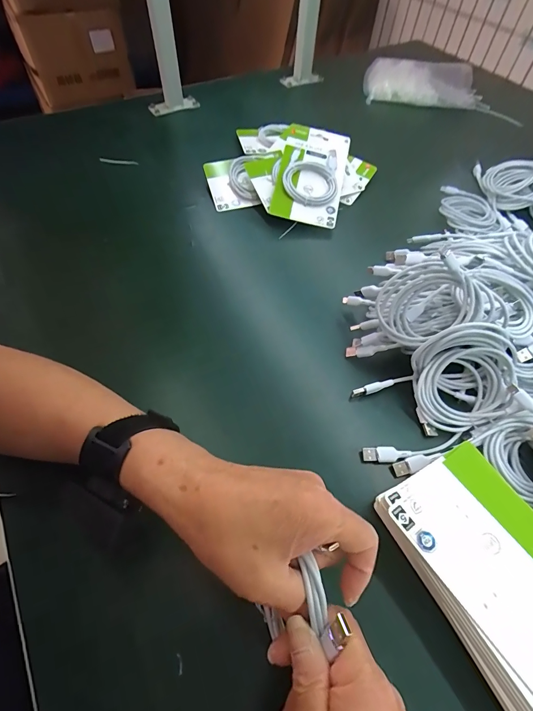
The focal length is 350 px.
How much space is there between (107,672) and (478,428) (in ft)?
1.21

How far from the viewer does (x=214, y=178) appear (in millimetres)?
553

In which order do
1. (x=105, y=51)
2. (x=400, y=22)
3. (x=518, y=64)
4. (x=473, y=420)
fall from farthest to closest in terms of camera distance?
(x=105, y=51) > (x=400, y=22) > (x=518, y=64) > (x=473, y=420)

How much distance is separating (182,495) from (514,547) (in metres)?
0.25

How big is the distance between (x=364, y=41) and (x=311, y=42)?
2.902 feet

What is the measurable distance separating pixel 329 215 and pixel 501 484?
15.30 inches

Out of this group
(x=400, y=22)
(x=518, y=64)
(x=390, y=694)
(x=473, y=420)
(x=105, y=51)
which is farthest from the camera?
(x=105, y=51)

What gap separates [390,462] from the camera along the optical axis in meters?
0.34

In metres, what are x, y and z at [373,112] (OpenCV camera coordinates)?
(0.202, -0.460, 0.665)

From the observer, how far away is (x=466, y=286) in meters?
0.32

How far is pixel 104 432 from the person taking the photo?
0.824 feet

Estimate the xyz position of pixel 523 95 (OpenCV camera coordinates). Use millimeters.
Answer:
(479, -484, 656)

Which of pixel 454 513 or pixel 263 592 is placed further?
pixel 454 513

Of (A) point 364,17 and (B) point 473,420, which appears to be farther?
(A) point 364,17

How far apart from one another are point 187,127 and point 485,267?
59.6 centimetres

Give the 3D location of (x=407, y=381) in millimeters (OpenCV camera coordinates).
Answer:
(152, 28, 378)

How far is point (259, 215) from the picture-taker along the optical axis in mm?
528

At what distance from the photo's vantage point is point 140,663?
250 millimetres

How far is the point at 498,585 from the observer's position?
0.831 feet

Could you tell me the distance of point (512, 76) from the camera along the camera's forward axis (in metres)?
0.54

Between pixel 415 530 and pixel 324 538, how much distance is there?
99 mm

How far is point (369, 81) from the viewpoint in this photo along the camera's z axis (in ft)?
2.24

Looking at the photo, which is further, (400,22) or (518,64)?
(400,22)
